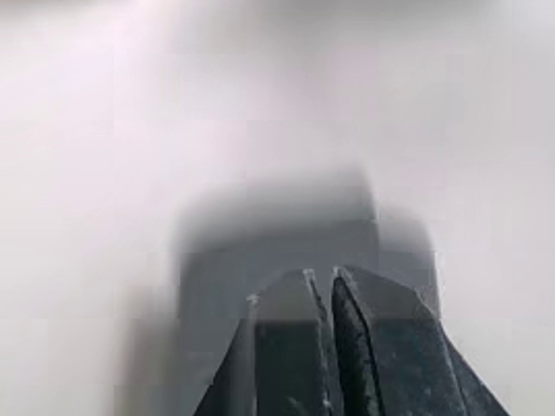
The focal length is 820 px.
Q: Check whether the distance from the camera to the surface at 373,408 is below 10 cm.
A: yes
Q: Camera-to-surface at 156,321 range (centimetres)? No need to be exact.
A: around 21 cm
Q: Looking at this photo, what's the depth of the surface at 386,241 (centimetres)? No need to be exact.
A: around 23 cm
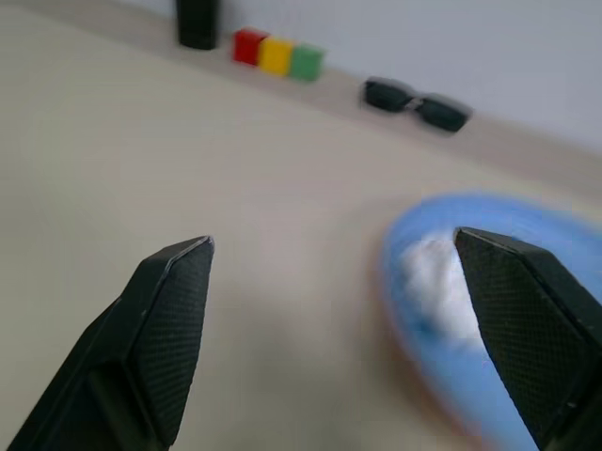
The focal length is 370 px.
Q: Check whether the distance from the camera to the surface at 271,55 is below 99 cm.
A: yes
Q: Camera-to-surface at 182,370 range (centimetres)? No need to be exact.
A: around 8 cm
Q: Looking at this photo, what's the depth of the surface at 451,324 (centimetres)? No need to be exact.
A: around 19 cm
